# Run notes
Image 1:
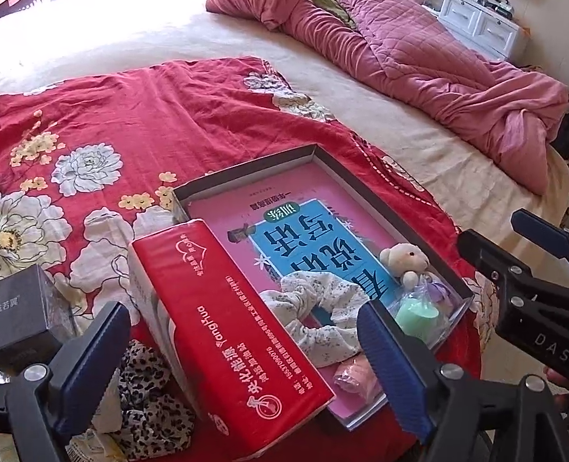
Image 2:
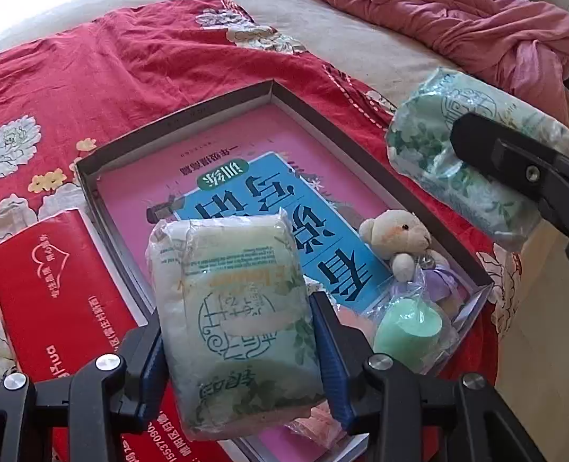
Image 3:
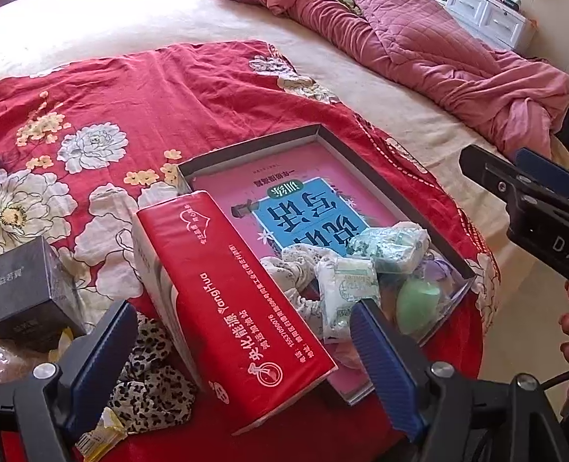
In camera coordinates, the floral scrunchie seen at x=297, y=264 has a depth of 30.7 centimeters.
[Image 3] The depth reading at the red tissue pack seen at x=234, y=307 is 20.9 centimeters.
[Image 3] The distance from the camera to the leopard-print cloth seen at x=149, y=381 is 22.2 centimeters.
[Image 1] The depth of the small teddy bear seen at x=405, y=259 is 34.3 centimeters.
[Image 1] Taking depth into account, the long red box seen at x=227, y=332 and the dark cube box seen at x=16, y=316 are 17.3 centimeters apart.
